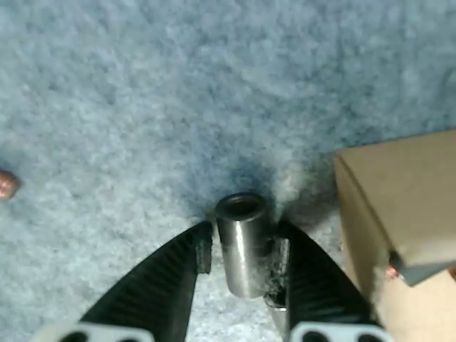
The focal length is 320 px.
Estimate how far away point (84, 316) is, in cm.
7.6
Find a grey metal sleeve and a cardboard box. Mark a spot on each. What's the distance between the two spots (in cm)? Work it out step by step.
Grey metal sleeve: at (242, 221), depth ≈ 9.5 cm
Cardboard box: at (399, 206), depth ≈ 7.1 cm
Offset in the image plane ≈ 3.5 cm
Depth offset = 9.5 - 7.1 = 2.4 cm
Straight-line distance = √(offset in the image plane² + depth offset²) = √(3.5² + 2.4²) = 4.2 cm
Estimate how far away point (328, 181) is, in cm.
10.6
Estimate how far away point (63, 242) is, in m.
0.125
